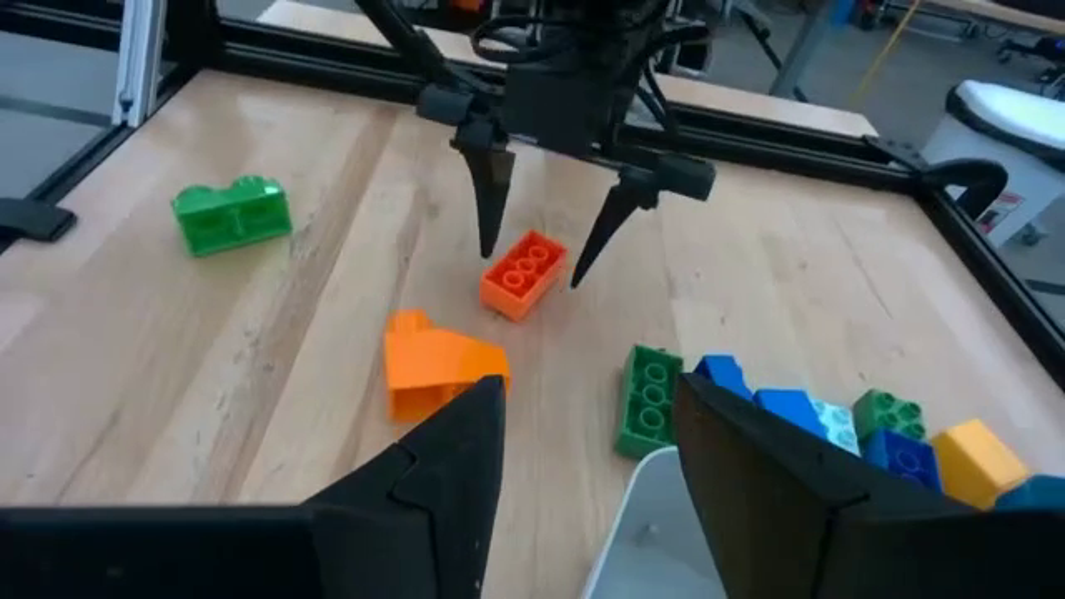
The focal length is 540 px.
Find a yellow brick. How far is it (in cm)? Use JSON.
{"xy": [982, 468], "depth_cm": 29.5}
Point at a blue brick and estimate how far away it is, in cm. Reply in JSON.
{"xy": [901, 455], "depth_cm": 30.4}
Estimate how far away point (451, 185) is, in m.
0.437
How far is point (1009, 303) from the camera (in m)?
0.450
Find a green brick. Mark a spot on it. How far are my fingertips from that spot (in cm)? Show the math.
Where the fingertips would meet: pixel (587, 394), depth ~ 10.9 cm
Green brick: pixel (230, 217), depth ~ 33.7 cm
Forward = object depth - fingertip depth = 33.7 - 10.9 = 22.8 cm
Right of the fingertips ~ -20.3 cm
Down from the fingertips ~ -7.2 cm
Distance = sqrt(forward**2 + right**2 + down**2) = sqrt(22.8**2 + (-20.3)**2 + (-7.2)**2) = 31.4 cm
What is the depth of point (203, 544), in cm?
3.4
